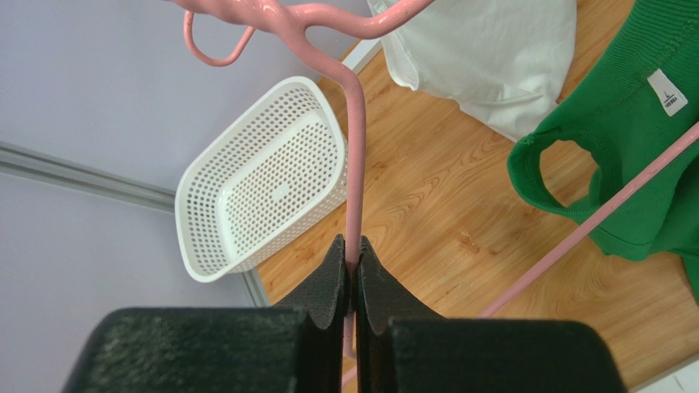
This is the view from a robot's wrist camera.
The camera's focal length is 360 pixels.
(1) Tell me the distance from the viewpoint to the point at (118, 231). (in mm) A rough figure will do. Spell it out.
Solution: Five hundred seventy-three millimetres.
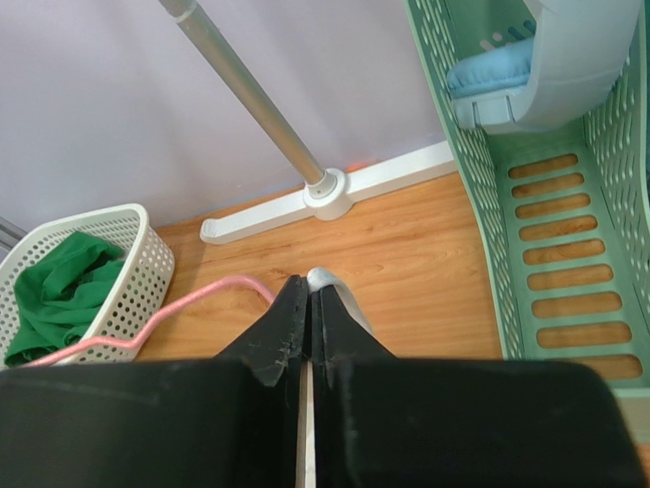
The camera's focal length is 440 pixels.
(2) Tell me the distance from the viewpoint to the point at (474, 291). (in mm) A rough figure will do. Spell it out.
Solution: Three hundred seventy-one millimetres.
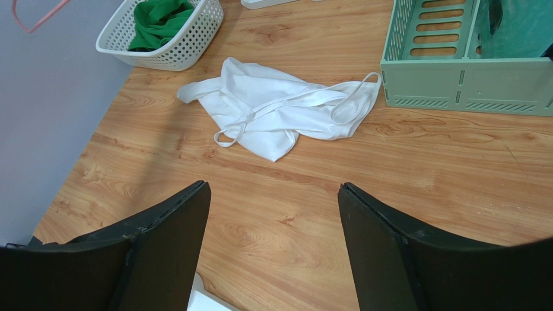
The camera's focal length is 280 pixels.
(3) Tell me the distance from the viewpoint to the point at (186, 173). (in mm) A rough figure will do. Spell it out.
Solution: Five hundred one millimetres.
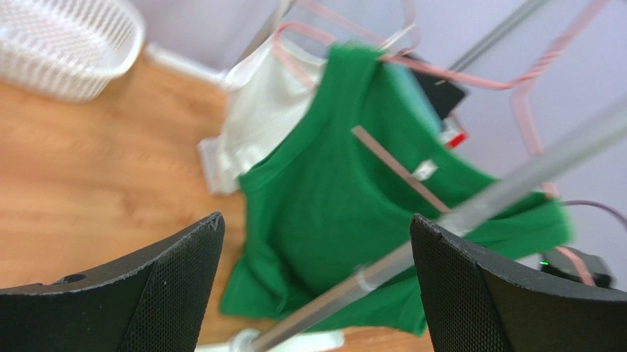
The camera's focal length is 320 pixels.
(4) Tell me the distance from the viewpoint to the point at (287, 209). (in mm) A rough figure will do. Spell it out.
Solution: Four hundred twenty millimetres.
